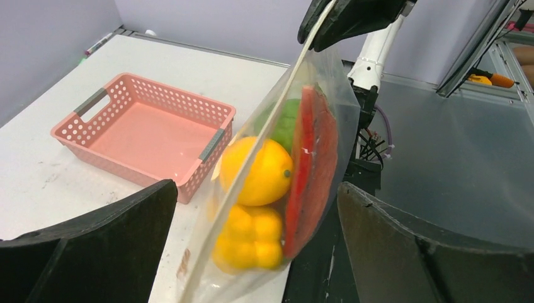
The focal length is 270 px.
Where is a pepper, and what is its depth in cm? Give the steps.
Location: (247, 249)
Endpoints: (247, 206), (247, 269)
Apparent size = 269 - 206 = 63 px
Physical size: about 5.4 cm
Depth = focal length * physical size / apparent size = 270 * 5.4 / 63 = 23.1 cm
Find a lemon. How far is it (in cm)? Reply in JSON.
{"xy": [267, 180], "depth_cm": 22.7}
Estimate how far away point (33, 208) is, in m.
0.50
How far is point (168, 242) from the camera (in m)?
0.47
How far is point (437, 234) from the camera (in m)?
0.08
